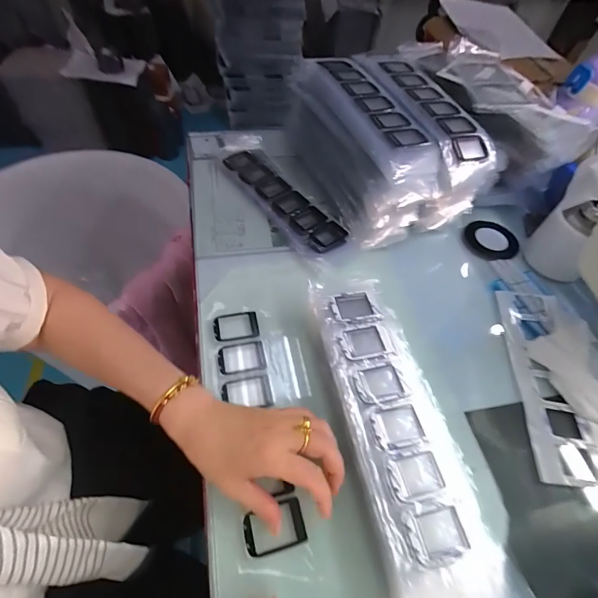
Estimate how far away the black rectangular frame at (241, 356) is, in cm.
38.8
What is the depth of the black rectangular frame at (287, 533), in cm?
30.3
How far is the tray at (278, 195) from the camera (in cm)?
52.8
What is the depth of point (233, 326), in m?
0.403
